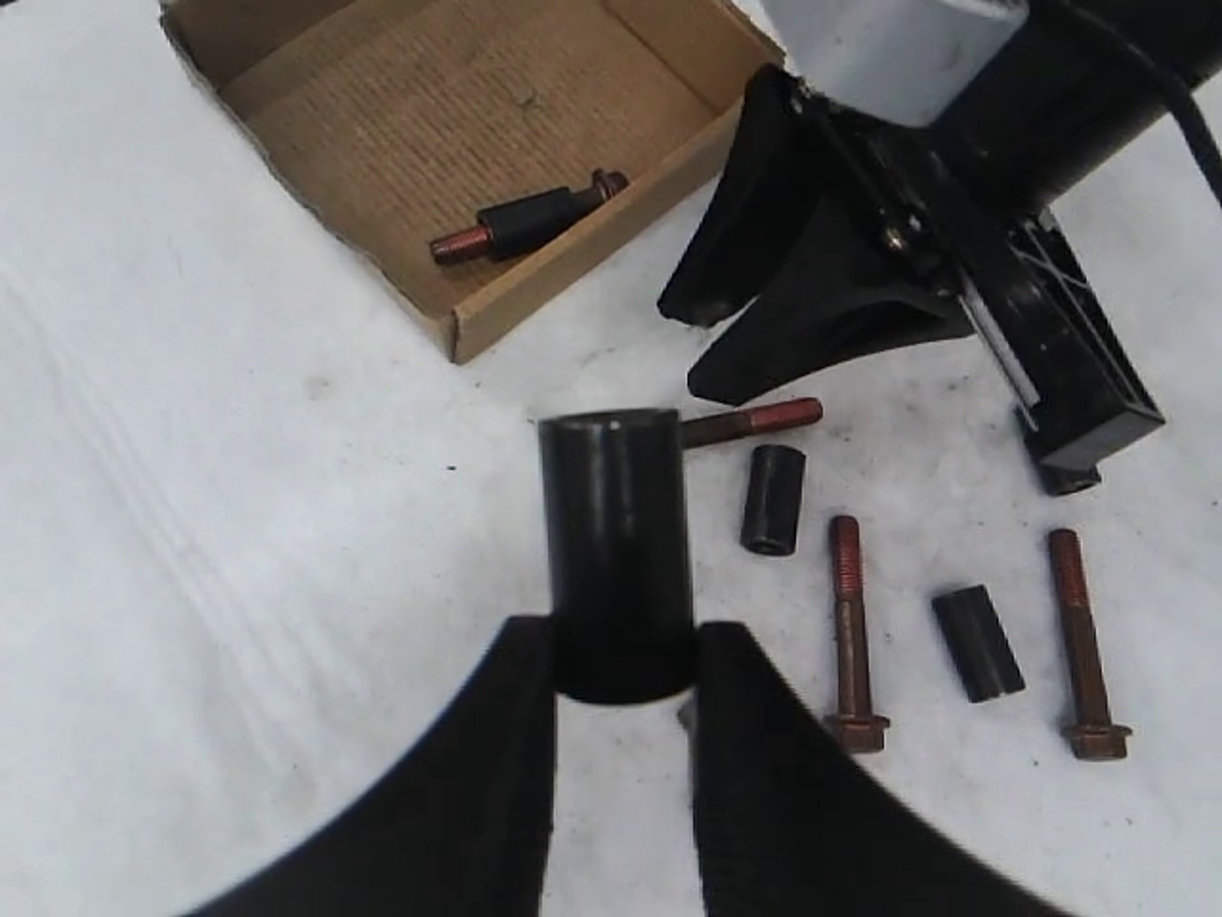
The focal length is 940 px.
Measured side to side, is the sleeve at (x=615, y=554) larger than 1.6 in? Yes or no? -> no
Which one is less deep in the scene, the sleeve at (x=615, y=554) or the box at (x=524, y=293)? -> the sleeve
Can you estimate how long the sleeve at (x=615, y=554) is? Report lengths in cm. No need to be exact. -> 3 cm
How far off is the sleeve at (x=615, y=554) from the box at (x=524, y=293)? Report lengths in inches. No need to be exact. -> 8 in
